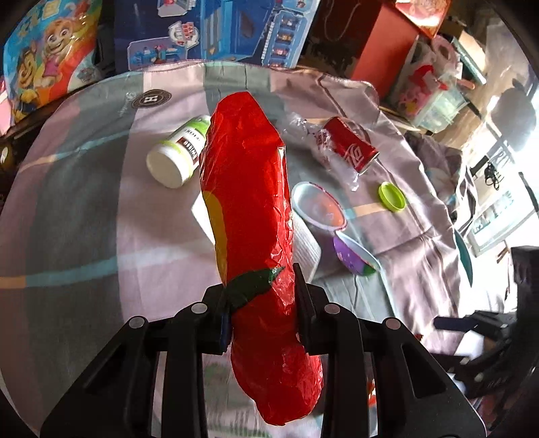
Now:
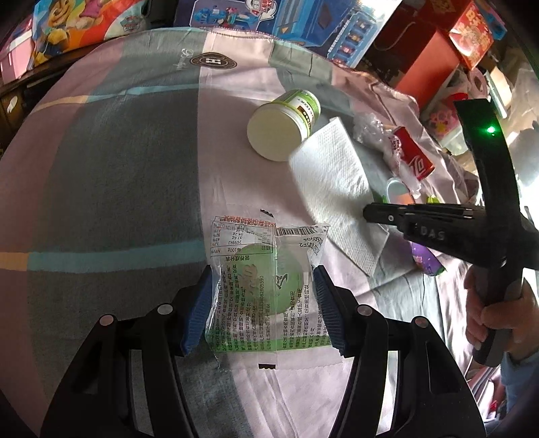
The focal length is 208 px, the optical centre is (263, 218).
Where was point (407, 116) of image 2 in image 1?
[361, 103]
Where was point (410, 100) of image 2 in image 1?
[366, 86]
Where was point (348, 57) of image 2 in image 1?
[284, 58]
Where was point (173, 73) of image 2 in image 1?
[114, 122]
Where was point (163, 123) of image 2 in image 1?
[101, 173]
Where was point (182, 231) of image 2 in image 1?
[105, 253]
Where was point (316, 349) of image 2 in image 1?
hidden
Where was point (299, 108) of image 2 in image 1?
[180, 140]
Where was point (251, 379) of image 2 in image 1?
hidden
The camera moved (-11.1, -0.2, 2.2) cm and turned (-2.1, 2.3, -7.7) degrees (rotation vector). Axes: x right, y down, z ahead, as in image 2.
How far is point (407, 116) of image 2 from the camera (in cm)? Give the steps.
Same point in image 1: (361, 103)
Lens distortion: too large to triangulate
Estimated depth ≈ 39.1 cm
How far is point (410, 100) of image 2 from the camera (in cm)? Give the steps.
Same point in image 1: (366, 86)
Lens distortion: too large to triangulate
Estimated depth ≈ 41.2 cm
